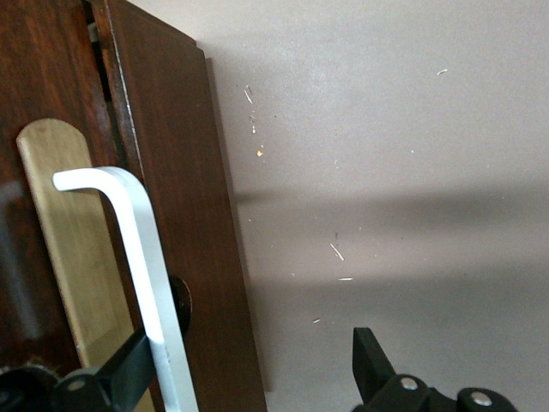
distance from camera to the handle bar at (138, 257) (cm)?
12.3 cm.

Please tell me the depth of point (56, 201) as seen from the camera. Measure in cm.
Depth: 12.6 cm.

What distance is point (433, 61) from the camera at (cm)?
It's about 22.0 cm away.

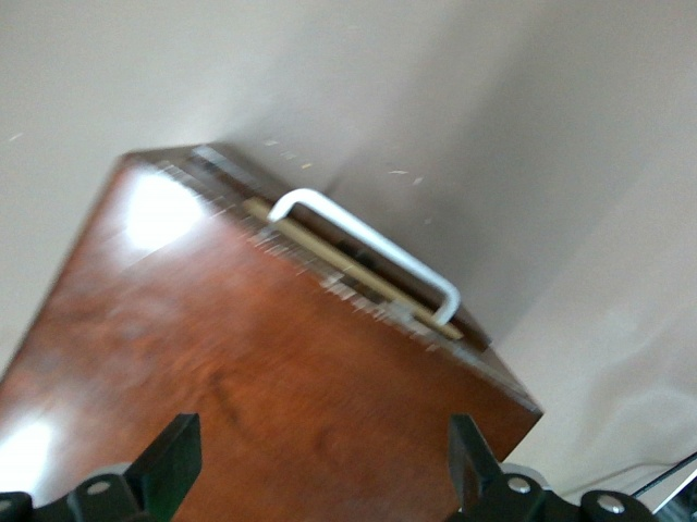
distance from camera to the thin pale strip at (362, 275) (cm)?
32.4 cm.

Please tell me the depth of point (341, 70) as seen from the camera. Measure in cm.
Depth: 42.7 cm.

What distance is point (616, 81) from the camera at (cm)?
It's about 45.5 cm away.

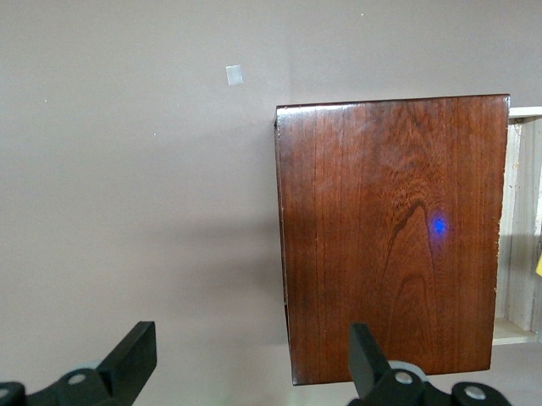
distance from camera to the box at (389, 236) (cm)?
38.0 cm.

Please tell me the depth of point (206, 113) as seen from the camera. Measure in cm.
Depth: 54.9 cm.

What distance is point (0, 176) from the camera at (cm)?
It's about 55.9 cm away.

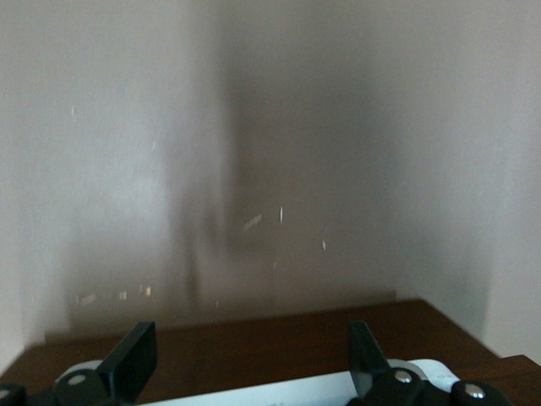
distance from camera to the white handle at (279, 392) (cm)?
17.6 cm.

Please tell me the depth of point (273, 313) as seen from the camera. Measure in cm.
Depth: 28.6 cm.

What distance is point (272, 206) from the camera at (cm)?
It's about 26.6 cm away.

